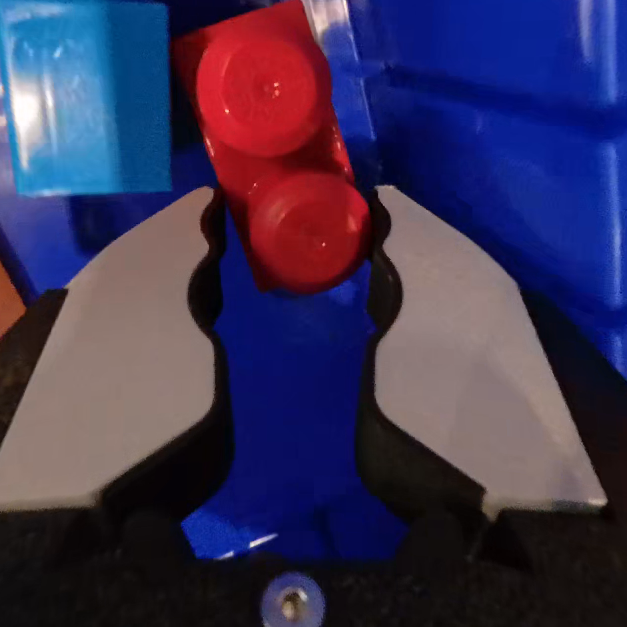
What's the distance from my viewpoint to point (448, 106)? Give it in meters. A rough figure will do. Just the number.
0.11
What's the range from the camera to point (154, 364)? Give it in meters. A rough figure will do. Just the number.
0.08
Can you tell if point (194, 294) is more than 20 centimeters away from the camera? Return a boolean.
False
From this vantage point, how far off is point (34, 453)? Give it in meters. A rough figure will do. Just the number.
0.07
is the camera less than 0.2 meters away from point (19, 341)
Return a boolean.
True
